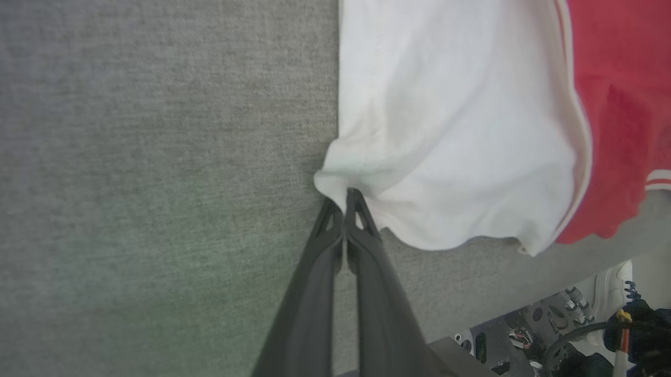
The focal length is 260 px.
[request] How far does the camera sit from the spot at pixel column 358, row 147?
Options: 4.8 centimetres | 9.3 centimetres
[reply] 9.3 centimetres
[request] Give me the range from the camera to the spot at pixel column 365, row 30.
Options: 8.9 centimetres | 42.8 centimetres | 19.5 centimetres | 4.1 centimetres
[reply] 8.9 centimetres
[request] Is the spot at pixel column 173, row 311 more in the foreground than the spot at pixel column 466, row 343?
Options: No | Yes
[reply] Yes
[request] Tell me the distance between the camera and the spot at pixel column 252, row 196.
Options: 4.8 centimetres | 2.5 centimetres | 9.0 centimetres
[reply] 9.0 centimetres
[request] Find the real distance, not the image one, between the spot at pixel column 358, row 147 and the spot at pixel column 466, row 343.
Options: 22.9 centimetres | 41.5 centimetres
[reply] 41.5 centimetres
[request] What's the distance from my viewpoint to the spot at pixel column 420, row 225?
Options: 5.3 centimetres | 22.7 centimetres | 2.5 centimetres | 10.9 centimetres
[reply] 10.9 centimetres
[request] Not the pixel distance, the real one: how far is the spot at pixel column 365, row 30 from the spot at pixel column 252, row 196?
Options: 7.1 centimetres | 3.3 centimetres
[reply] 7.1 centimetres
